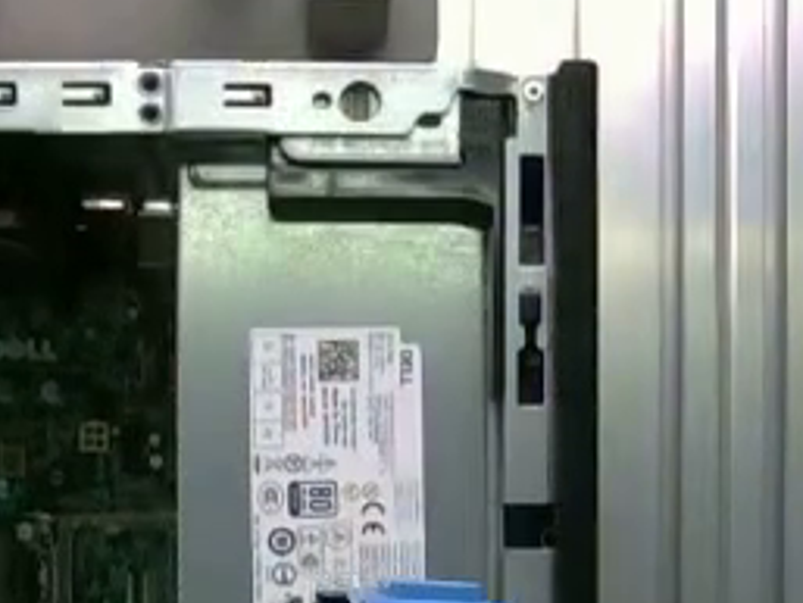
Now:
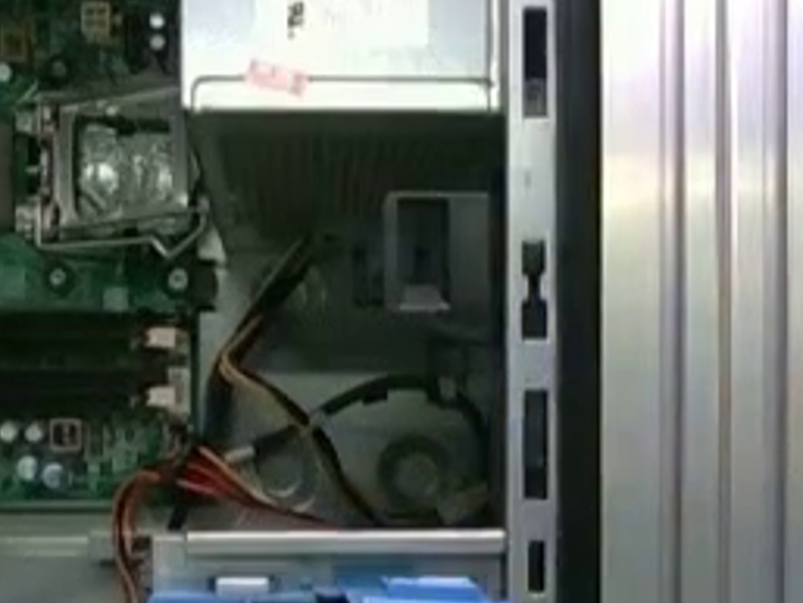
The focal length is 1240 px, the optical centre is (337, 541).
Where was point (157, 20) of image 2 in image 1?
[155, 439]
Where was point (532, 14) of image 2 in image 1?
out of view
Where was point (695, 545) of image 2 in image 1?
out of view
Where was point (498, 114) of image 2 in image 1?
out of view
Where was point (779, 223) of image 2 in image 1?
out of view
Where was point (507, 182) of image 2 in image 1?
out of view
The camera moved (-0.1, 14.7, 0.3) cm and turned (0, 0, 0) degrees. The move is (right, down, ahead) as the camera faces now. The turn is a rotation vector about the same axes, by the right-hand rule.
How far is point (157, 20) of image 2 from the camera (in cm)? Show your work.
Same point in image 1: (155, 439)
Lens distortion: small
Without the rotation = (155, 439) rotated by (0, 0, 0) degrees = (155, 439)
Disparity in y = 439 - 20 = 419 px
Pixels from centre = 439 - 541 = -102 px
Depth = (focal length × move down - pixels from centre × move ahead) / disparity = (1240 × 14.7 - (-102) × 0.3) / 419 = (18228 - (-30.6)) / 419 = 18258.6 / 419 = 43.6 cm
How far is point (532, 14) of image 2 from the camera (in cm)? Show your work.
Same point in image 1: out of view, so can't triangulate
Depth by eye ≈ 29.6 cm
